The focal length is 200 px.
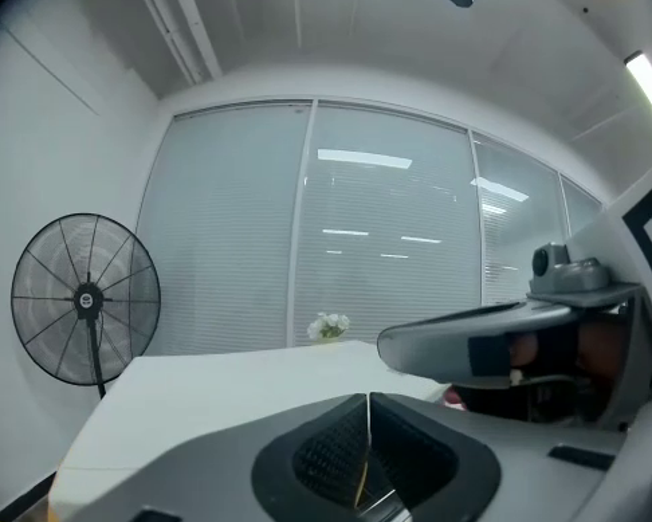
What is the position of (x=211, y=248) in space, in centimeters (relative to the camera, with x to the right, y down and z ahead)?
(-62.6, -7.6, 106.9)

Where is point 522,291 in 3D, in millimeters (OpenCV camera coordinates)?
(1285, 168, 942)

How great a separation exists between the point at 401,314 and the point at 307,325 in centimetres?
48.6

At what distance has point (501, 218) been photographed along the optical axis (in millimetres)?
1030

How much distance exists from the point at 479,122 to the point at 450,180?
2.417ft

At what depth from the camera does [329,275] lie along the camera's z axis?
3.320ft

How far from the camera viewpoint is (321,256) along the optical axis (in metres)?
1.029

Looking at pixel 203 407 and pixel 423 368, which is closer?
pixel 423 368

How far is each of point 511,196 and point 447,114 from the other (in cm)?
76.5

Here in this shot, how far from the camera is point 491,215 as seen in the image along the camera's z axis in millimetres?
1033

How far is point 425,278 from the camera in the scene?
3.241ft

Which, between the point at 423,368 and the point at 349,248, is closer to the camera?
the point at 423,368

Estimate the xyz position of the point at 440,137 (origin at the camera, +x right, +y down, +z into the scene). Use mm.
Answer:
(728, -862, 1134)

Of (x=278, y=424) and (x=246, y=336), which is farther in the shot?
(x=246, y=336)

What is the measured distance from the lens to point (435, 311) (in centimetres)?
95.6

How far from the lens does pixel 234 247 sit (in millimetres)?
1062

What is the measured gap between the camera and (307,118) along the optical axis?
46.45 inches

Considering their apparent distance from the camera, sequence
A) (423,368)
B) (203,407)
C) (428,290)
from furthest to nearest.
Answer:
(428,290) > (203,407) > (423,368)

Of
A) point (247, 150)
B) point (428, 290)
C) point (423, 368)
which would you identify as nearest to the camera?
point (423, 368)

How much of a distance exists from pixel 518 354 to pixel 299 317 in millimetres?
984

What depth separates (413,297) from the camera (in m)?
0.975

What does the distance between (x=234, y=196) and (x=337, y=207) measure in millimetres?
581

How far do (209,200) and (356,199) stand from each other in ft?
2.716
